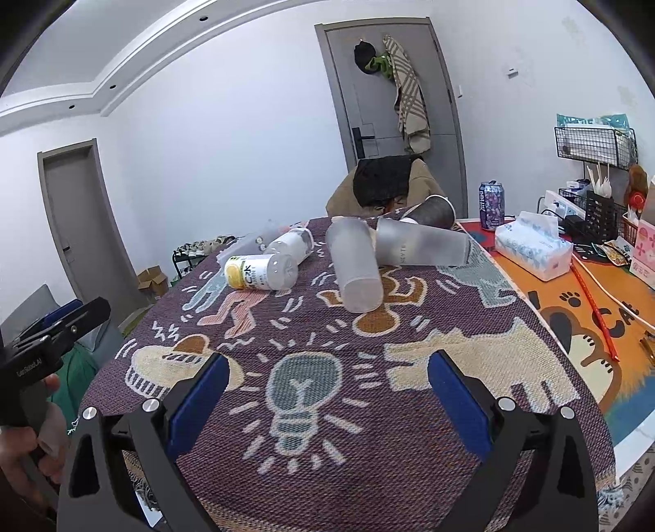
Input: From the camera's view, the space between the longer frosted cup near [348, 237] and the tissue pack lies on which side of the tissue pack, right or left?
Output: left
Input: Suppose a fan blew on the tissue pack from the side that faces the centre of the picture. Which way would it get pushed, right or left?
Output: right
